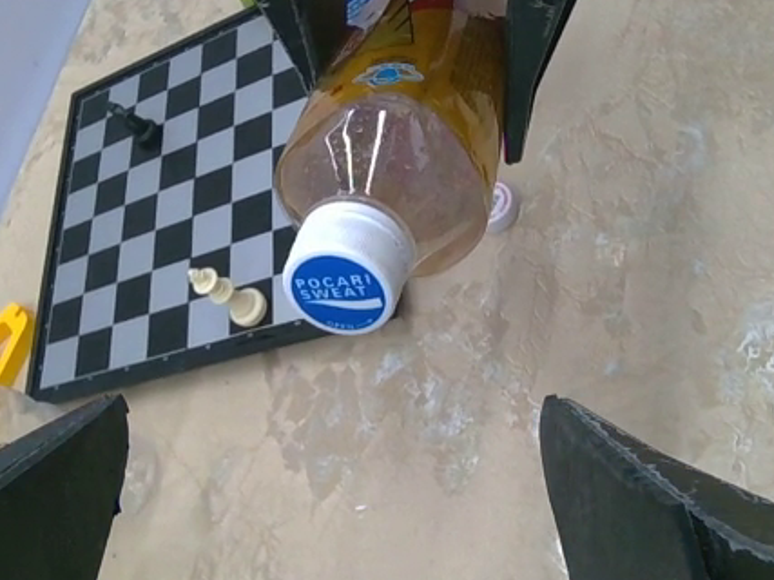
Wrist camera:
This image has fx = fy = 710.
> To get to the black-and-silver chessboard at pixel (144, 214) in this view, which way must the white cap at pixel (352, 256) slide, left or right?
Left.
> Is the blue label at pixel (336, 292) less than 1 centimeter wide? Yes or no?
No.
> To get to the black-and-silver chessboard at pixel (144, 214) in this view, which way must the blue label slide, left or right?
Left.
